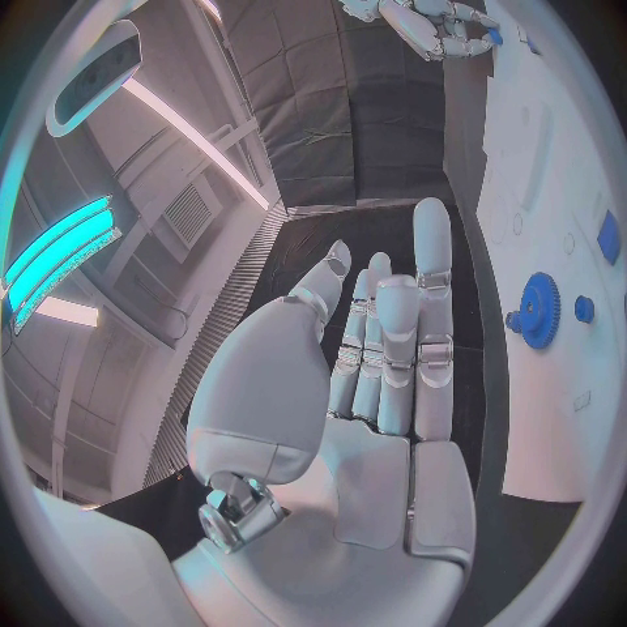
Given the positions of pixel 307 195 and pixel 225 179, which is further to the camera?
pixel 225 179

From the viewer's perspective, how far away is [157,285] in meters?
1.340

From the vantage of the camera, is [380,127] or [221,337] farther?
[221,337]

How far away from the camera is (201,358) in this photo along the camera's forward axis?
1042mm

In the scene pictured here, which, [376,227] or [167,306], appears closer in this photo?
[376,227]

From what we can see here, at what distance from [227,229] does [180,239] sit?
0.582 metres

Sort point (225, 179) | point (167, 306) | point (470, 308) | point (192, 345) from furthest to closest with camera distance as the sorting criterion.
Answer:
point (225, 179)
point (167, 306)
point (192, 345)
point (470, 308)

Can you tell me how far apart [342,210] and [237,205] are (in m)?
1.584

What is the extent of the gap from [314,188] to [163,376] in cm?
169.4

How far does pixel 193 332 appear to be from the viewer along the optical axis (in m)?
1.207

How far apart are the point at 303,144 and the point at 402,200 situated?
0.738 m

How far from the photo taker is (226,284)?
1.340 m

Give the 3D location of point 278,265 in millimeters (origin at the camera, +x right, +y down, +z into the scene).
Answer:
(-258, -269, 1185)

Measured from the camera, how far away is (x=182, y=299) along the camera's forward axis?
1508mm

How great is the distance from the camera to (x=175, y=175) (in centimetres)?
117.4

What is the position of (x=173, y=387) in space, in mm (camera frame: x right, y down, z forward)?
(-1058, 433, 1009)

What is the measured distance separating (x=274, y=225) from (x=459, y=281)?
56.70 inches

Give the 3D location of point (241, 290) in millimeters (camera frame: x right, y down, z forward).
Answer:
(-549, -139, 1217)

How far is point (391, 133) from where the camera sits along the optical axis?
0.764m

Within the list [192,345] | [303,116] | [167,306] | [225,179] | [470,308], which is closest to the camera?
[470,308]

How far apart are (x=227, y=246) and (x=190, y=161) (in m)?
0.848

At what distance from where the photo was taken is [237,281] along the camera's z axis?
1294 millimetres

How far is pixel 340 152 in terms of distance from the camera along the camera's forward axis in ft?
3.033
